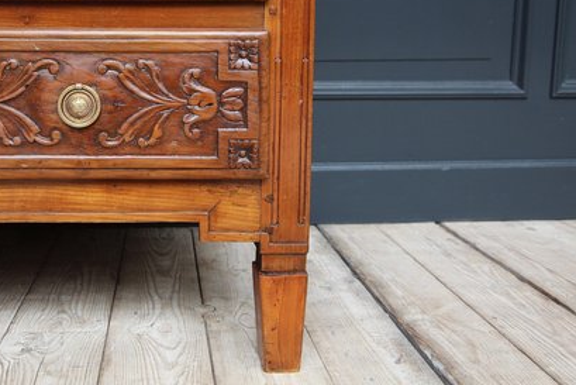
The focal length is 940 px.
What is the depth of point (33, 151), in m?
1.15
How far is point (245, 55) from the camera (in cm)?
114.1
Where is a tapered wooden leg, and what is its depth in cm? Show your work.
Location: (280, 318)
Edge pixels: (279, 272), (282, 371)
Apparent span = √((282 - 279)² + (371 - 272)²) = 99 px
Physical span ≈ 12.3 cm
Distance = focal length × physical span / apparent span = 940 × 12.3 / 99 = 116.8 cm
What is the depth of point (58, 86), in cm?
114.8
